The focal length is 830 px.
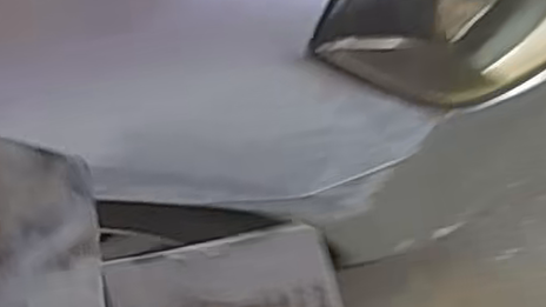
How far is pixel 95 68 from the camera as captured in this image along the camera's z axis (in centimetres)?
57.9

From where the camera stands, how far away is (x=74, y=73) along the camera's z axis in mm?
579

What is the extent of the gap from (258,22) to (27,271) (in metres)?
0.27

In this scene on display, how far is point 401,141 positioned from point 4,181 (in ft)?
1.32

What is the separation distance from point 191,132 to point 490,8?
321 mm

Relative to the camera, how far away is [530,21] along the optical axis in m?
0.74

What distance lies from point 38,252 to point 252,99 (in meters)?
0.28

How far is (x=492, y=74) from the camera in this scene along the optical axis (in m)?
0.70

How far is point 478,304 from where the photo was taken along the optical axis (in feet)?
4.11

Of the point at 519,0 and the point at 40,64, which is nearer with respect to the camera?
the point at 40,64

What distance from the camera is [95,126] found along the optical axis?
603 mm

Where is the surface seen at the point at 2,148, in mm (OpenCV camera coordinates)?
(-113, -1, 366)

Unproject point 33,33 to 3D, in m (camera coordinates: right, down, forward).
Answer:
(-0.153, -0.076, 0.560)

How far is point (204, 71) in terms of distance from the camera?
1.949 feet

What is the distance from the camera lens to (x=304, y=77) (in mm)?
609

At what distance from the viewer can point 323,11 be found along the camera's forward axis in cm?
57.8

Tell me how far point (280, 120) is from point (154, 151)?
9.6 cm

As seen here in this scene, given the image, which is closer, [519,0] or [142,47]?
[142,47]

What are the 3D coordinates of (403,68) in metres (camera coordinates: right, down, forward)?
(0.101, -0.065, 0.638)

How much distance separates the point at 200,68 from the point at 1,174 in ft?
0.80
